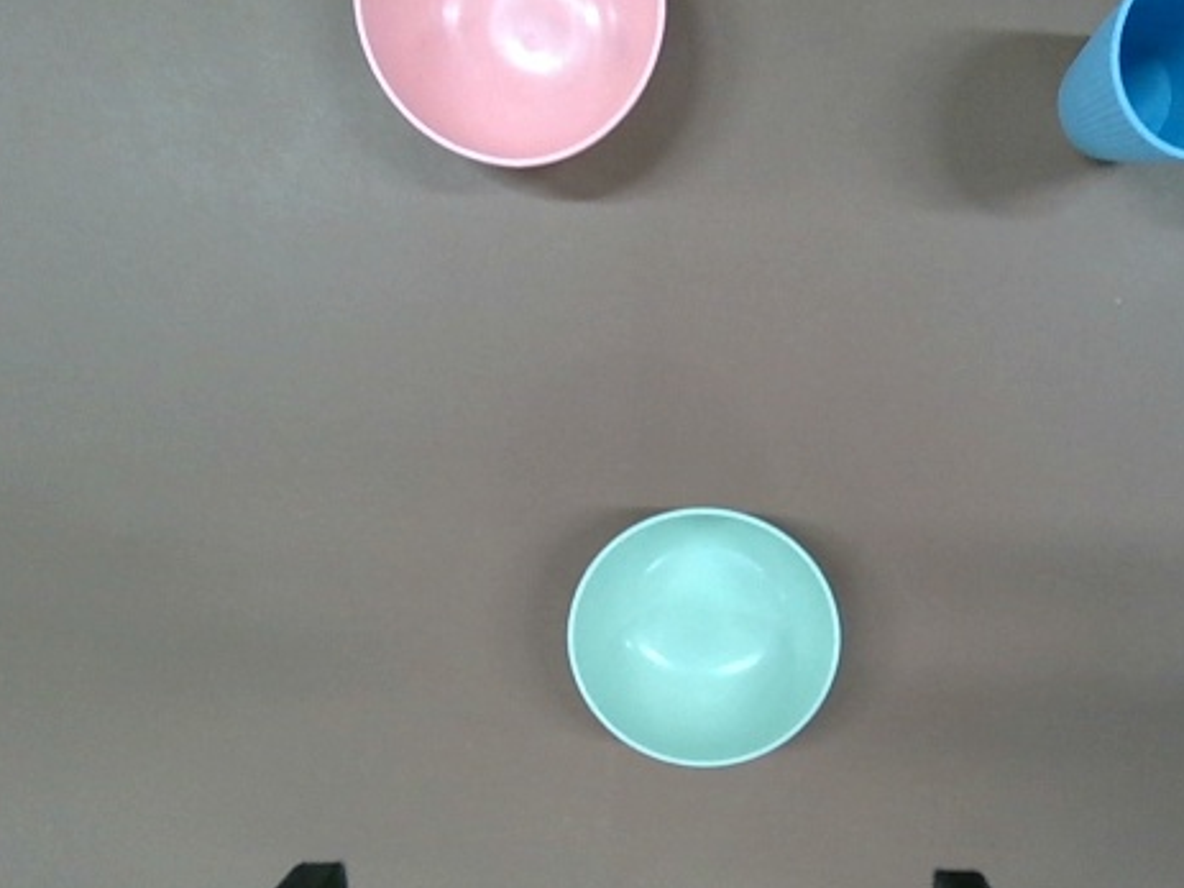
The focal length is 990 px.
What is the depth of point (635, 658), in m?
0.527
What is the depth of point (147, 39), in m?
0.477
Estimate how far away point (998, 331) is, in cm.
50.0
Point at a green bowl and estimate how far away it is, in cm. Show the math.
Position in the image: (704, 618)
Opposite edges: (568, 638), (840, 638)
Size in pixels = 840 - 568 = 272 px
Actual size: about 13.8 cm
Depth = focal length * actual size / size in pixels = 990 * 13.8 / 272 = 50.2 cm
